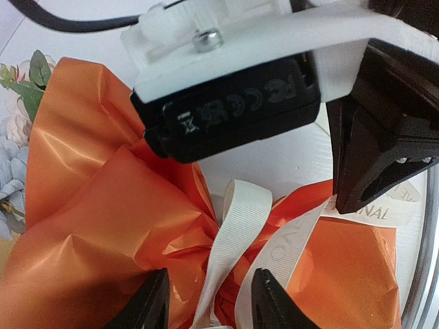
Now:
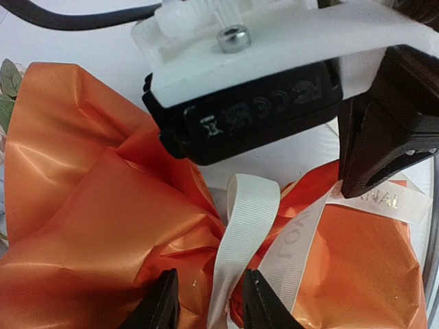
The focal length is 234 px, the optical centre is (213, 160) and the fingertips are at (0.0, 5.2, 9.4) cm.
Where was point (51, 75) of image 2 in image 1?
[78, 72]
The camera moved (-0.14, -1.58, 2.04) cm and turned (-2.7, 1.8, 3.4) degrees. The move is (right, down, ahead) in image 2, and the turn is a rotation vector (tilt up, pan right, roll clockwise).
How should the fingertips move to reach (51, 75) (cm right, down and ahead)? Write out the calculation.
Match in image 1: (78, 72)
Lens distortion: too large to triangulate
Depth ≈ 13.1 cm
Right of the camera ≈ -11.6 cm
Down from the camera ≈ -6.0 cm
From the fingertips = (right, down, depth) - fingertips = (-11.6, -6.0, 13.1) - (0.0, 5.2, 9.4) = (-11.6, -11.2, 3.7) cm
If I closed now, would that point be between the fingertips? no
